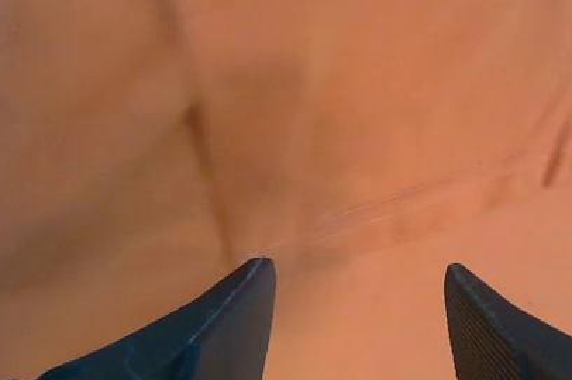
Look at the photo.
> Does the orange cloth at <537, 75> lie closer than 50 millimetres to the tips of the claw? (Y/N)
N.
